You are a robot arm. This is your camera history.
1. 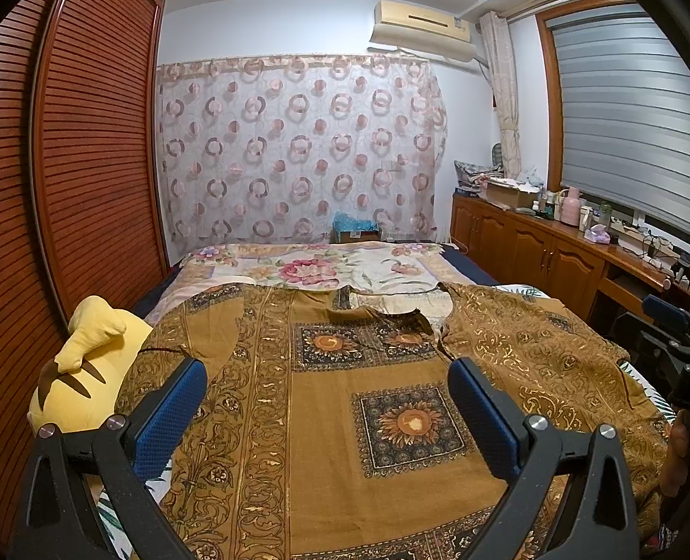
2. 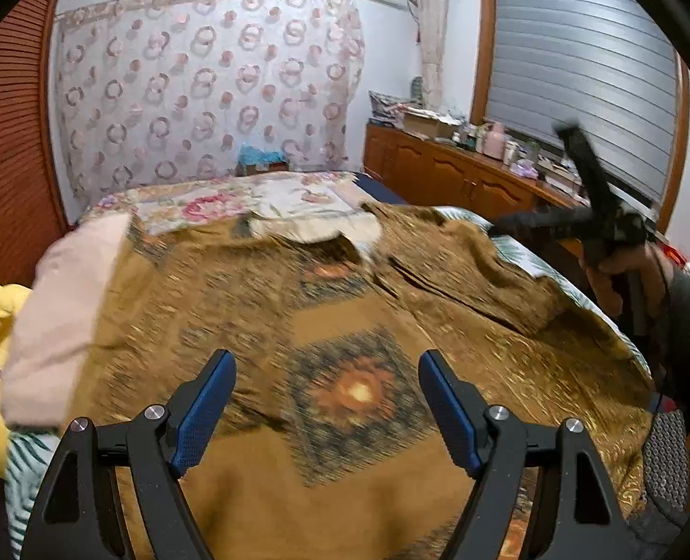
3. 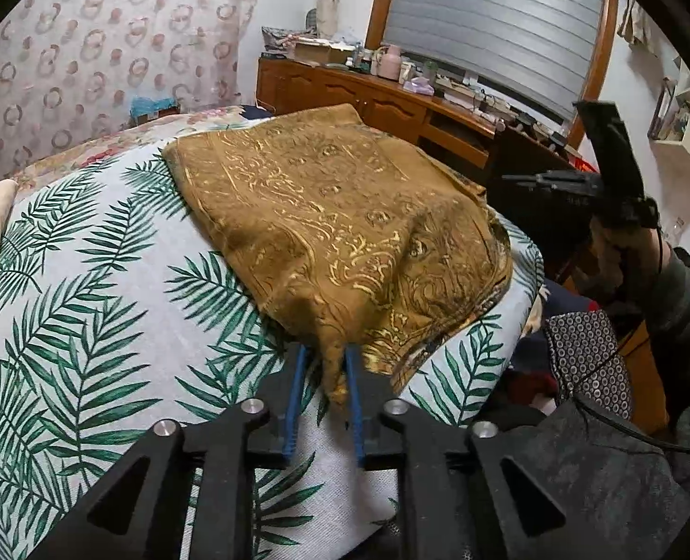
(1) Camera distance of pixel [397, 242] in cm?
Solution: ~18 centimeters
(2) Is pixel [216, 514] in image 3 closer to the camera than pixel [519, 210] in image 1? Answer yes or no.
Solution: Yes
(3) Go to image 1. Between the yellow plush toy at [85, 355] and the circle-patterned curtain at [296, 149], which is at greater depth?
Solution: The circle-patterned curtain
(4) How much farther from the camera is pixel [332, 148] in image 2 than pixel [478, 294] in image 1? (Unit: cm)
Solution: 160 centimeters
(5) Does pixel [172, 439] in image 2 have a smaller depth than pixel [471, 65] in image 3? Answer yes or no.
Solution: Yes
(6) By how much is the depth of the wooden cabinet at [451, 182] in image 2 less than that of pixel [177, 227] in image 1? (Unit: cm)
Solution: 39 centimeters
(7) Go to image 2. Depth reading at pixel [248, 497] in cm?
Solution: ~12 centimeters
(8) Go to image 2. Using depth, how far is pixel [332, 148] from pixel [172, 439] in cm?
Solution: ~228 centimeters
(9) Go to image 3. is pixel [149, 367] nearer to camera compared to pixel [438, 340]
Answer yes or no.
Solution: Yes
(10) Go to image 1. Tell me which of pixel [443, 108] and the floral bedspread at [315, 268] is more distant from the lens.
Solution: Pixel [443, 108]
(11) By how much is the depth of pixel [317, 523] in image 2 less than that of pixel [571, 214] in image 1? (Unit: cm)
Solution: 125 centimeters
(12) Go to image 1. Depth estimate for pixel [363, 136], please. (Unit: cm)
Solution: ~197 centimeters
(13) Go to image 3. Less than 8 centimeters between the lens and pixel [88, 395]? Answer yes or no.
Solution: No
